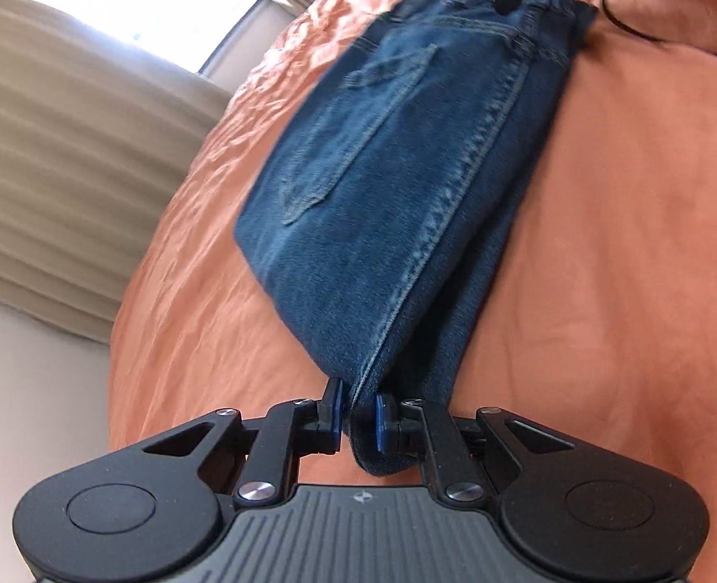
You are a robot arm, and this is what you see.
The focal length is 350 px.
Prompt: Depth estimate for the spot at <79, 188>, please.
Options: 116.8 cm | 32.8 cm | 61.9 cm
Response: 116.8 cm

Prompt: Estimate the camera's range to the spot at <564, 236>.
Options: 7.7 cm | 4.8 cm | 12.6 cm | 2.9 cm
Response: 12.6 cm

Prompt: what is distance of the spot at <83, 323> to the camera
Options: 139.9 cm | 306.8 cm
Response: 139.9 cm

